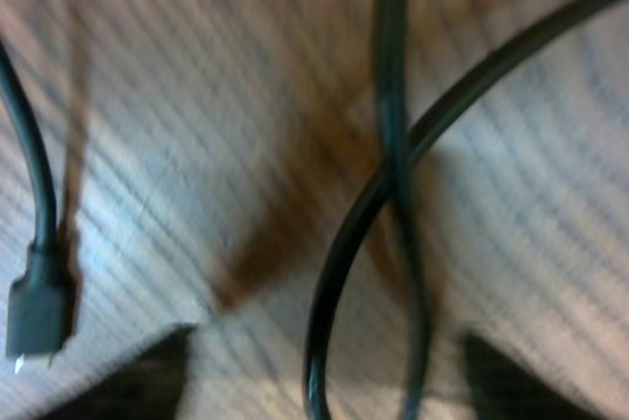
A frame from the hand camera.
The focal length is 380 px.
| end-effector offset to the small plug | 7.4 cm left, 1.0 cm up, 0.7 cm forward |
